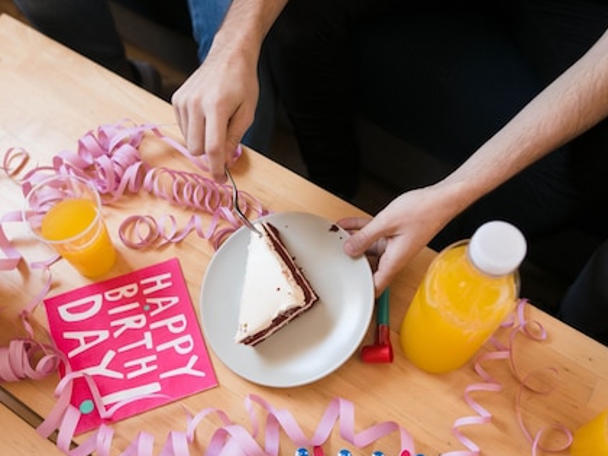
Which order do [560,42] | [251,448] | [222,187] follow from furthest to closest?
[560,42], [222,187], [251,448]

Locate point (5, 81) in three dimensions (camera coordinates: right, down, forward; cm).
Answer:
(-60, -29, 113)

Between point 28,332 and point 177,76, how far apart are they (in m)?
1.25

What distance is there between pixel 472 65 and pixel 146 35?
3.43ft

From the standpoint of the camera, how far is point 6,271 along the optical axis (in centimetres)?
97

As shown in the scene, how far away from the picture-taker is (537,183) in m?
1.32

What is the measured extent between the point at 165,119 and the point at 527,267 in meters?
1.12

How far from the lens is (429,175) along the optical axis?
1624 mm

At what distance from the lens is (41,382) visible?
88cm

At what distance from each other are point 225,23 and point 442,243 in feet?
2.68

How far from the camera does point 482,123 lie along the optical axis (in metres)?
1.34

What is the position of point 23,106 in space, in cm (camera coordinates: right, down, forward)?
(-55, -24, 112)

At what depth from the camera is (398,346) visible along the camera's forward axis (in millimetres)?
921

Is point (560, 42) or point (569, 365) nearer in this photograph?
point (569, 365)

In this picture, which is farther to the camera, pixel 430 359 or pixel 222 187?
pixel 222 187

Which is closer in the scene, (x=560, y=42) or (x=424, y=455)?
(x=424, y=455)

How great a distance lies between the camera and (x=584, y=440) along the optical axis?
2.74 feet

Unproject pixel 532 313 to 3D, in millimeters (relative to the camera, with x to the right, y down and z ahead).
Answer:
(367, 138, 941)

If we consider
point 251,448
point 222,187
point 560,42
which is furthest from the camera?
point 560,42

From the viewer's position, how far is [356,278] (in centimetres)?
94

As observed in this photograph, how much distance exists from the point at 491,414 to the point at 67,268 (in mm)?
732

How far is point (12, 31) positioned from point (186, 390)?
0.83 meters

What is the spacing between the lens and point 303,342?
0.91 metres
